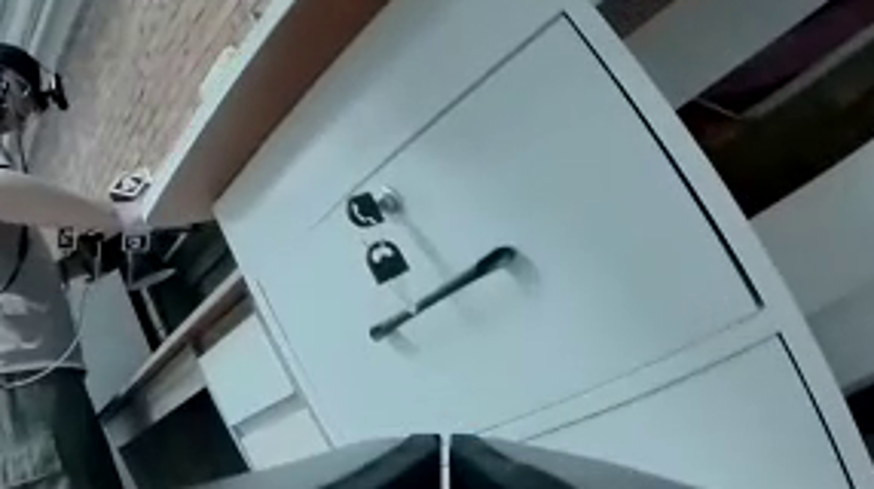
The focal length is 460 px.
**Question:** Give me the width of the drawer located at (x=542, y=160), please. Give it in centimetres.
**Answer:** 17.2 cm.

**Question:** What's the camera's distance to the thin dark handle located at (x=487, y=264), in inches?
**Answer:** 9.5 in.

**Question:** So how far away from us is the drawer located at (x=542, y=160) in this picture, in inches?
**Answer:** 9.2 in.

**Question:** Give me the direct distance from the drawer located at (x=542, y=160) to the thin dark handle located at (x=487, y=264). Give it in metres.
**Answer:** 0.061 m.

